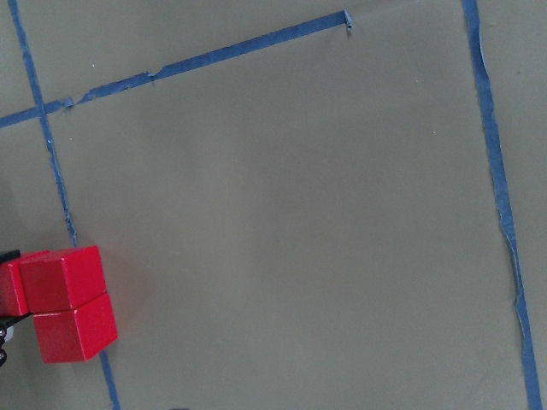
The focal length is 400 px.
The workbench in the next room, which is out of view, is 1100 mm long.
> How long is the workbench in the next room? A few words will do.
1100 mm long
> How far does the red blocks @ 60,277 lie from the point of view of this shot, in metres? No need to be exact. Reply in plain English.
Looks like 0.35m.
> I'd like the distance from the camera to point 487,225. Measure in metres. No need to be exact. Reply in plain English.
0.32m.
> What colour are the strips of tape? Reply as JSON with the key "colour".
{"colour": "blue"}
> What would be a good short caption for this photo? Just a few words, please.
Red blocks on a taped surface
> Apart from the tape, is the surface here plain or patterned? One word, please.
Plain
